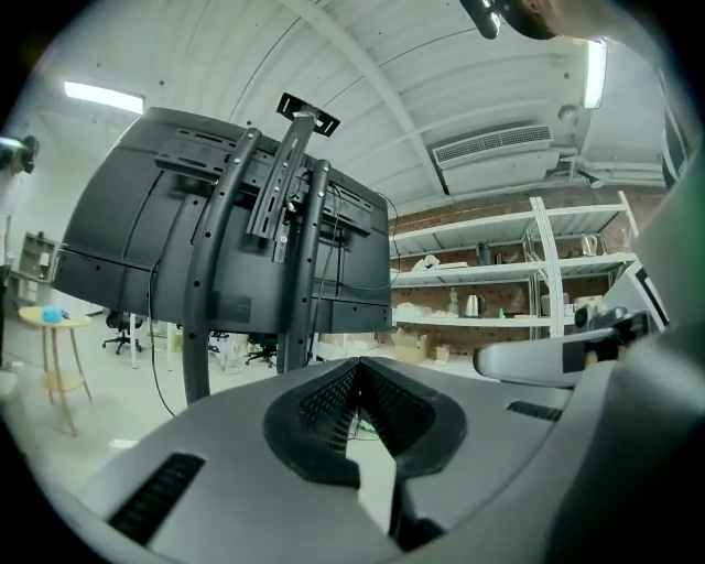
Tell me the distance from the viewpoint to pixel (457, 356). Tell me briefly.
In camera coordinates, pixel (457, 356) has a depth of 1548 millimetres.
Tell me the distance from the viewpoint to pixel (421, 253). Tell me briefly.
In camera coordinates, pixel (421, 253) has a depth of 2144 millimetres.
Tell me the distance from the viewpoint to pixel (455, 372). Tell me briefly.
In camera coordinates, pixel (455, 372) has a depth of 1117 millimetres.
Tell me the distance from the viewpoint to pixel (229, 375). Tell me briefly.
In camera coordinates, pixel (229, 375) has a depth of 1747 millimetres.
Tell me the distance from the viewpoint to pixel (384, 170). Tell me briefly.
In camera coordinates, pixel (384, 170) has a depth of 1991 millimetres.
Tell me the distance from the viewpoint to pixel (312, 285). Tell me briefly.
In camera coordinates, pixel (312, 285) has a depth of 382 millimetres.
